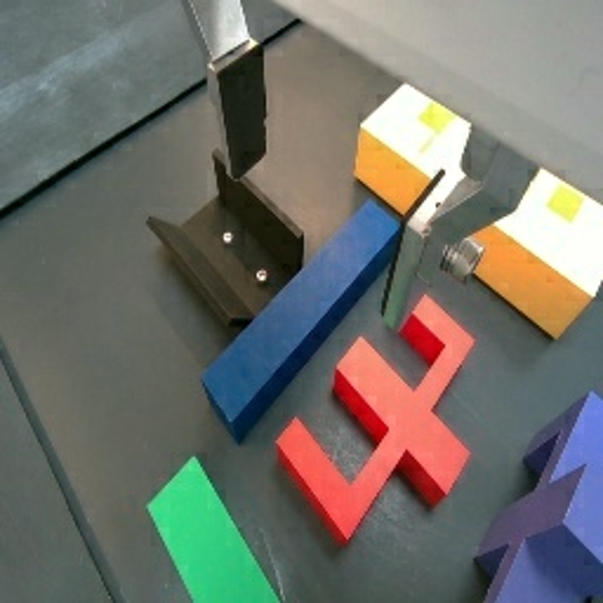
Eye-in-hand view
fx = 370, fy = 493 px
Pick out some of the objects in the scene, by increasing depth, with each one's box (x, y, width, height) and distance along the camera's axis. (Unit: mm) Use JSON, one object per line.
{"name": "purple block", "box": [476, 393, 127, 210], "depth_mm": 187}
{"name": "green block", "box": [148, 457, 130, 146], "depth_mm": 222}
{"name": "red block", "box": [276, 297, 197, 247], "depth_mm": 260}
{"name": "blue rectangular block", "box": [203, 200, 197, 240], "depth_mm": 275}
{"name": "orange and white block", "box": [356, 85, 247, 252], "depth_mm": 299}
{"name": "green block", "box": [546, 184, 38, 37], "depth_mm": 327}
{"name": "black metal bracket", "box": [146, 151, 158, 176], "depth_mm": 361}

